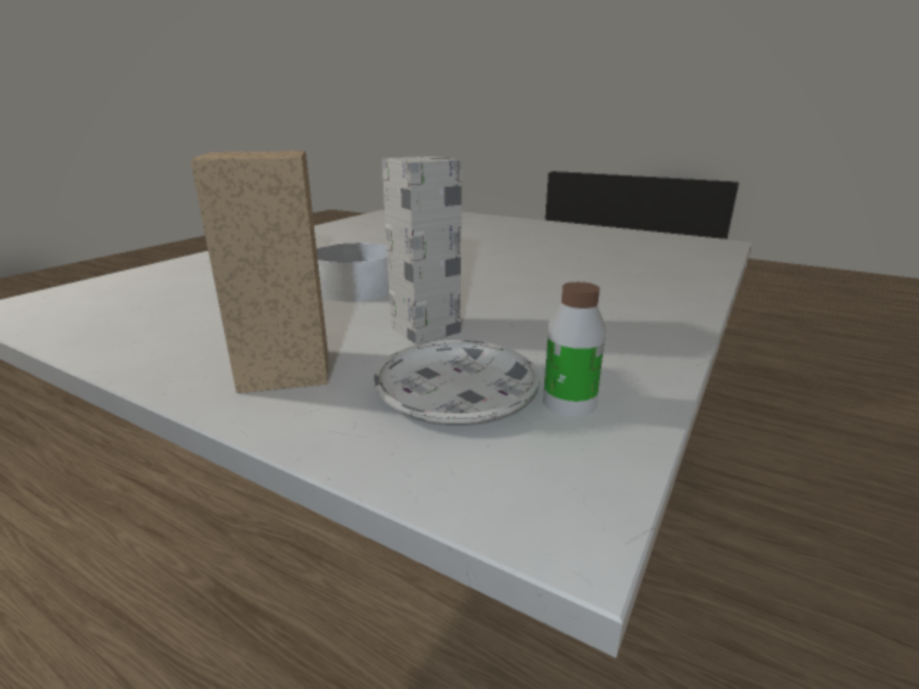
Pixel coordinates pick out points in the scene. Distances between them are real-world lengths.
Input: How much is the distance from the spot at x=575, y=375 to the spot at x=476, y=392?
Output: 10 cm
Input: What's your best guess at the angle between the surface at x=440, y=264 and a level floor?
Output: 90 deg
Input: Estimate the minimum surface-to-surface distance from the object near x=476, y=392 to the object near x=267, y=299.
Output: 5 cm
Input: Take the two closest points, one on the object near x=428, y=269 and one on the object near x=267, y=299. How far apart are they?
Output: 9 cm
